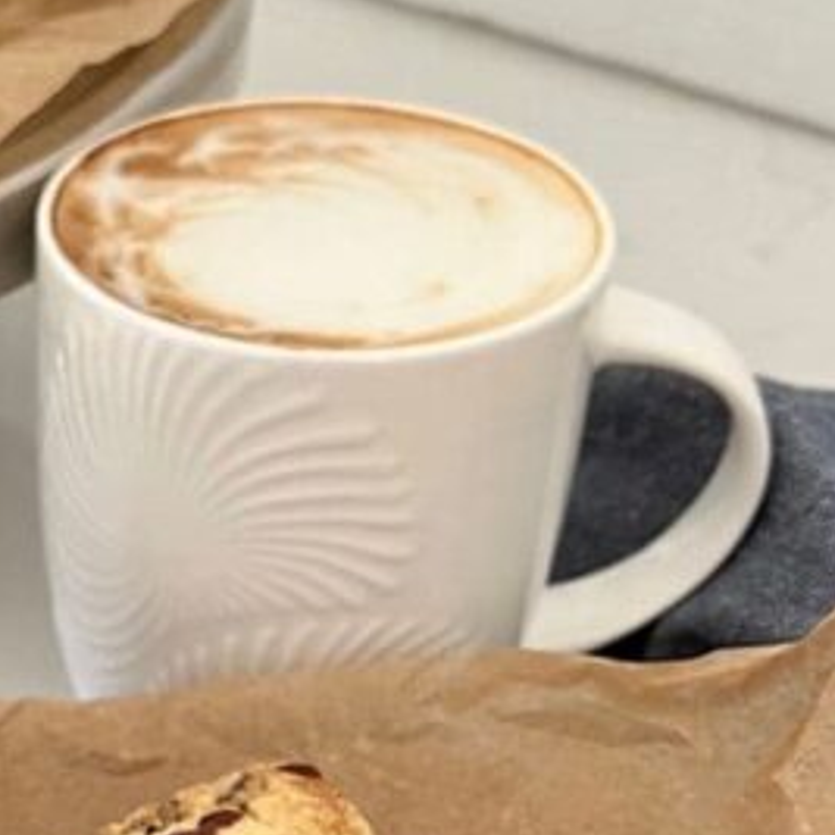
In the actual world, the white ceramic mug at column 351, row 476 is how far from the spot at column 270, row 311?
Roughly 2.7 centimetres.

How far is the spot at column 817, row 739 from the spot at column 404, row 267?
Roughly 9.0 centimetres.

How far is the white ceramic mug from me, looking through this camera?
Roughly 54.7 centimetres.

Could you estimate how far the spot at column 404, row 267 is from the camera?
Roughly 56.4 centimetres.

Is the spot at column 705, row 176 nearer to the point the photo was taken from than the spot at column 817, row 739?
No.

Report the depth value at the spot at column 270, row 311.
Roughly 55.5 centimetres.

